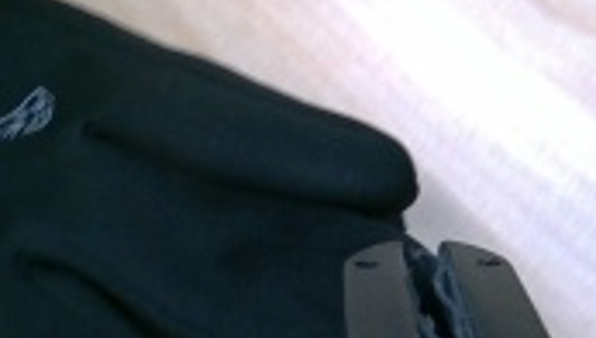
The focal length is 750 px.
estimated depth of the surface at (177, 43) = 20cm
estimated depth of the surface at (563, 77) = 17cm
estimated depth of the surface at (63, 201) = 16cm
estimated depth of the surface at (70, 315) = 14cm
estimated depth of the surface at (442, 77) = 17cm
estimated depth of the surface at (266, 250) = 14cm
